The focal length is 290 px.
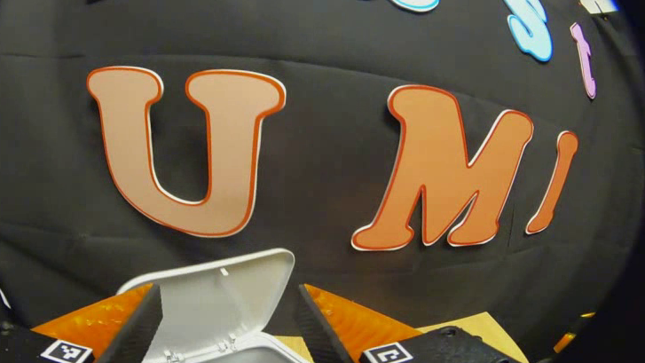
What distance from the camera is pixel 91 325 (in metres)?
0.07

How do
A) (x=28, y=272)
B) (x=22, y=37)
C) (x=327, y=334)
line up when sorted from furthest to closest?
(x=28, y=272), (x=22, y=37), (x=327, y=334)

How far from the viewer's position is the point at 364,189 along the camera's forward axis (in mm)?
458

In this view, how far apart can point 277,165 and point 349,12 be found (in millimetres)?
294

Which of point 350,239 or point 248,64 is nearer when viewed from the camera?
point 248,64

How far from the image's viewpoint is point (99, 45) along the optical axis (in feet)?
1.00

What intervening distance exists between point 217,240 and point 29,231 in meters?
0.41

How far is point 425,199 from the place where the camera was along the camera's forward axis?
18.80 inches

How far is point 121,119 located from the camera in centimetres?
35.1

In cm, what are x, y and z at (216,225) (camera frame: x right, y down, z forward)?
(-16.9, 8.5, 43.5)

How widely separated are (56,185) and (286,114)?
439 millimetres

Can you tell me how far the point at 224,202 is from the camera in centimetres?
41.5

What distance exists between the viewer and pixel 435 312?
0.69 metres

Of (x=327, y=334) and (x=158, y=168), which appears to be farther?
(x=158, y=168)

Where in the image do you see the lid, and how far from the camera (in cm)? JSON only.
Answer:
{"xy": [219, 303], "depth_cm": 26.0}

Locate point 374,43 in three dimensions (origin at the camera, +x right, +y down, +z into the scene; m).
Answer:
(0.097, -0.232, 0.390)

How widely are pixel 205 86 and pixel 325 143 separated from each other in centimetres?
19.5

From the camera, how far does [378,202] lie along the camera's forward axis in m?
0.47
